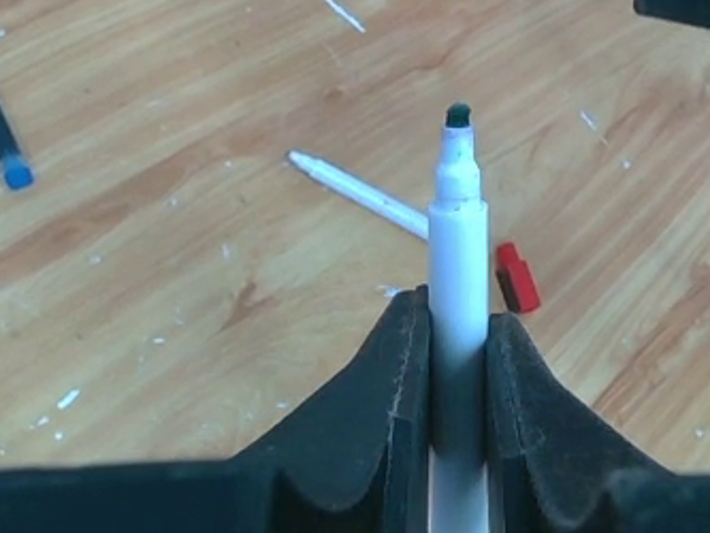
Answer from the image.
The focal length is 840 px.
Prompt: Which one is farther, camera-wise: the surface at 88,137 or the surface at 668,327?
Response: The surface at 668,327.

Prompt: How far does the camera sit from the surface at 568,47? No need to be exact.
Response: ~45 cm.

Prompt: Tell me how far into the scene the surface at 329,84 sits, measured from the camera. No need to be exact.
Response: ~40 cm.

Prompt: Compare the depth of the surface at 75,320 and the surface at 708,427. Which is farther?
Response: The surface at 708,427.

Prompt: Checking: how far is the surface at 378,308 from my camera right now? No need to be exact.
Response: ~37 cm.

